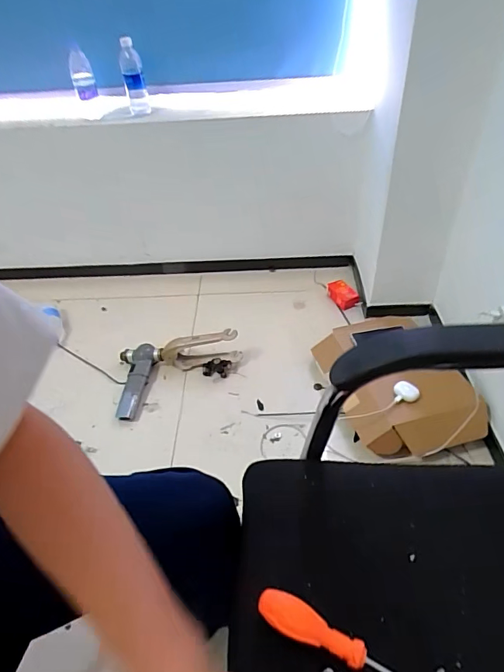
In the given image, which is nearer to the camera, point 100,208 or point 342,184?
point 342,184

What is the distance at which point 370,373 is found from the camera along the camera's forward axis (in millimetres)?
462

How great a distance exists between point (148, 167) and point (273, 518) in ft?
4.510

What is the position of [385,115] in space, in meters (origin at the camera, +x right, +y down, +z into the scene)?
(0.398, -0.660, 1.319)

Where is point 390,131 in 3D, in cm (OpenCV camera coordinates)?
(42.3, -62.2, 134.3)

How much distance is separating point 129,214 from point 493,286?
1382mm

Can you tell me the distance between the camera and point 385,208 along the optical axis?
152.3cm

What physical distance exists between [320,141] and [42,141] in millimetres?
919

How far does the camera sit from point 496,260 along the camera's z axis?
1469 millimetres

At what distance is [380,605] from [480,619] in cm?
9.6

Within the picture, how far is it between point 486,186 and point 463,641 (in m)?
1.273

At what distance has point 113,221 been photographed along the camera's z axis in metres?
1.797

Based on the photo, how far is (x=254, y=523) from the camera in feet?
1.717

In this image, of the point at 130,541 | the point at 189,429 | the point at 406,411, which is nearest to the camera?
the point at 130,541

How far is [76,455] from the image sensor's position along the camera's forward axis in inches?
13.60

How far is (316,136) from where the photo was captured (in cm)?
142.6

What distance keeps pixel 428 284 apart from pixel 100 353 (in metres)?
1.174

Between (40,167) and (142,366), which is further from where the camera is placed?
(40,167)

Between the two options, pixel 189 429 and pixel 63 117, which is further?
pixel 63 117

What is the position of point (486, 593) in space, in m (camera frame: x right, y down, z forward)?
(0.241, 0.265, 0.454)

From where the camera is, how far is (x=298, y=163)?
150.1cm

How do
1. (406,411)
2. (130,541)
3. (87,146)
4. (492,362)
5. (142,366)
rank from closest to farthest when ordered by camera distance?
1. (130,541)
2. (492,362)
3. (406,411)
4. (142,366)
5. (87,146)

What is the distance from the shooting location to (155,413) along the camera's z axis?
1228 mm
